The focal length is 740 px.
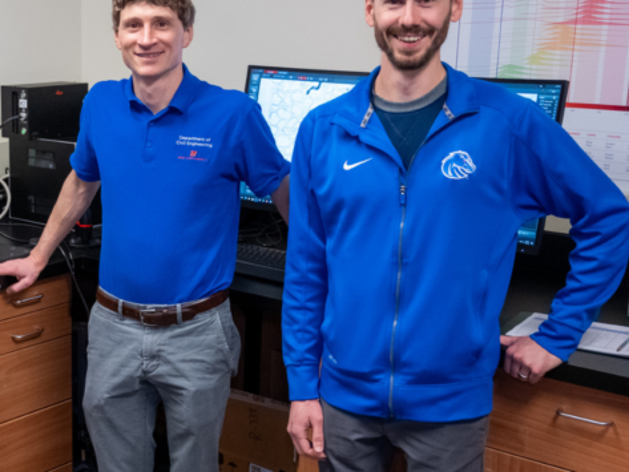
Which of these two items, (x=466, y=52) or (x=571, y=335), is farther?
(x=466, y=52)

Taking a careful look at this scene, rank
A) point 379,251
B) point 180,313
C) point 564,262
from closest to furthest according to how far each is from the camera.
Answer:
point 379,251, point 180,313, point 564,262

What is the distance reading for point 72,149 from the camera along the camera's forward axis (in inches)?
89.1

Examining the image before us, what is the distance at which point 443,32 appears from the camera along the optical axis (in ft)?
4.14

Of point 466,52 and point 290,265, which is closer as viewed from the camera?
point 290,265

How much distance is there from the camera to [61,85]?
2.42 m

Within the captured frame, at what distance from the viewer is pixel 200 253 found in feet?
5.50

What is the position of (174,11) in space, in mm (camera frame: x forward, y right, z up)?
(1652, -315, 507)

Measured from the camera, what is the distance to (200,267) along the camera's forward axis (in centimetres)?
168

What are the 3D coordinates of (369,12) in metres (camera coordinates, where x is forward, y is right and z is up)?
(1.31, 0.10, 0.40)

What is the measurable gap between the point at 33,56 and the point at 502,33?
172 centimetres

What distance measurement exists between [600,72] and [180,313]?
1287 mm

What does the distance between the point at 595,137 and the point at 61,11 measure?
79.3 inches

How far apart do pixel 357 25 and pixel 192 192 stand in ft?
3.28

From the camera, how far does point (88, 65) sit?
9.64 feet

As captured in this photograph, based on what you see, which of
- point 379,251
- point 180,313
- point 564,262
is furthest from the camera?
point 564,262

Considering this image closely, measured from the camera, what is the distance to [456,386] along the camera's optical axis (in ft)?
4.19

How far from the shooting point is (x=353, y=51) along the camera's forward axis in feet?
7.80

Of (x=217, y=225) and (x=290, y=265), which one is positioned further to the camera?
(x=217, y=225)

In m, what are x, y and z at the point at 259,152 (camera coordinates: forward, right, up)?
(1.70, -0.13, 0.19)

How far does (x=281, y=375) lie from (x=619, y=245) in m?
1.21

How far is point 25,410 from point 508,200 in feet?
5.04

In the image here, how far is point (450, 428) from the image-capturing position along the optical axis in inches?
50.6
